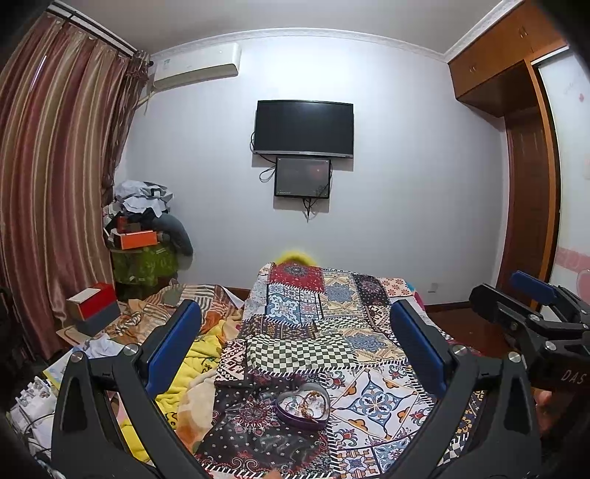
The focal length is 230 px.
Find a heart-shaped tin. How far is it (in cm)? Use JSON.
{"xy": [302, 415], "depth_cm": 30.3}
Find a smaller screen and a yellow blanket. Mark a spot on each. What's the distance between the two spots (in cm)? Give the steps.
Smaller screen: at (302, 178), depth: about 157.4 cm
Yellow blanket: at (191, 372), depth: about 45.6 cm
Offset across the image: about 82.2 cm
Depth offset = 157.4 - 45.6 = 111.8 cm
Distance = sqrt(offset across the image^2 + depth offset^2) = sqrt(82.2^2 + 111.8^2) = 138.8 cm
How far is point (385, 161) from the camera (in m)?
1.596
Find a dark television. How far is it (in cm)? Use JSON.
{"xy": [304, 129], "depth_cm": 151.9}
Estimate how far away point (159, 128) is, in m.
1.601
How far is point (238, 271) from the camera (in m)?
1.793
